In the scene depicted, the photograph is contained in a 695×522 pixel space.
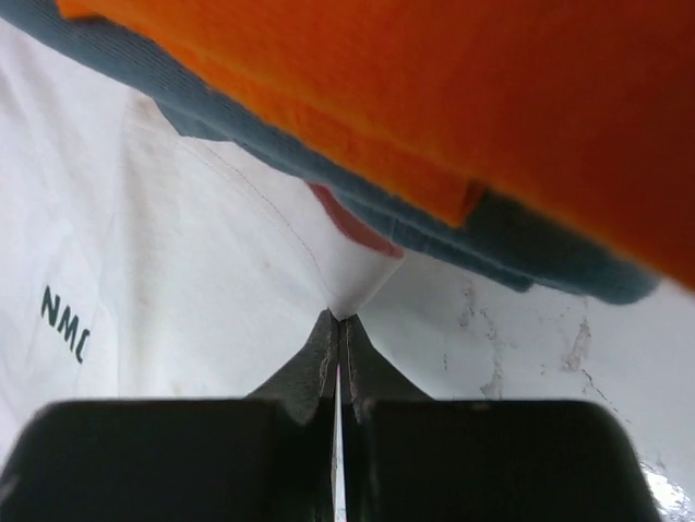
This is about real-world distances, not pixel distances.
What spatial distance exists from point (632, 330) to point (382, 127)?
0.362 ft

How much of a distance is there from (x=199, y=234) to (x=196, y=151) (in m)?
0.039

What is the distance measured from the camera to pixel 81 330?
0.276 metres

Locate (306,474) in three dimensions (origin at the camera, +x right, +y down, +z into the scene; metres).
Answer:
(-0.005, 0.027, 0.054)

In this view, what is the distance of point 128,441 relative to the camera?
0.106 feet

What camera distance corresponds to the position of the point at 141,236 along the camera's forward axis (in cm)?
22.8

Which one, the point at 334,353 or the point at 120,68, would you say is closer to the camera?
the point at 120,68

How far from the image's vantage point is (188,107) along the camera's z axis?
0.223ft

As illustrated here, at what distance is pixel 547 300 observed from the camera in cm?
12.6

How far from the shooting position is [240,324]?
20.2cm

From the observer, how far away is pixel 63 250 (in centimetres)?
27.2

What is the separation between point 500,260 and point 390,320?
0.107 metres

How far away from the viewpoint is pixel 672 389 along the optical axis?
0.113 meters

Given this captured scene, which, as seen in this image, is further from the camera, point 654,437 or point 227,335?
point 227,335

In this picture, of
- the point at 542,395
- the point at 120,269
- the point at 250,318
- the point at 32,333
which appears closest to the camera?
the point at 542,395

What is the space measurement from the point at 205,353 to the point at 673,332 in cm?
19.3

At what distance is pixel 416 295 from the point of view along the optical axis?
0.486 ft

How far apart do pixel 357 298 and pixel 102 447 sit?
0.442 ft

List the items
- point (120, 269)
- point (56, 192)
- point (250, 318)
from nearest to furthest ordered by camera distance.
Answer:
point (250, 318), point (120, 269), point (56, 192)

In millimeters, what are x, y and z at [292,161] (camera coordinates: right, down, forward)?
(-8, -14, 61)

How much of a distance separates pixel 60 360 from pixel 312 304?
0.753ft

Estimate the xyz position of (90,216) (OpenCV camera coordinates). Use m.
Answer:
(-0.152, -0.026, 0.249)

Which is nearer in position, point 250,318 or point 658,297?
point 658,297
